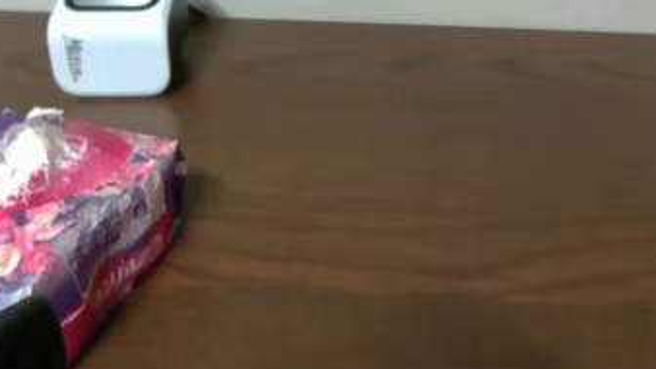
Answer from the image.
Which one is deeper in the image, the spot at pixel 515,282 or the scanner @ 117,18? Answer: scanner @ 117,18
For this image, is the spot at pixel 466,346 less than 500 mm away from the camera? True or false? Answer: true
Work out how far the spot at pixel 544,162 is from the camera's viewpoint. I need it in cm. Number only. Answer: 40.9
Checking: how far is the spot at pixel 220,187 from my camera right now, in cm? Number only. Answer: 39.6
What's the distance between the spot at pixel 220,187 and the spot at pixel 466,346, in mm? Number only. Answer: 180
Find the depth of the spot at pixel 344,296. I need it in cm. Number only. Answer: 32.2
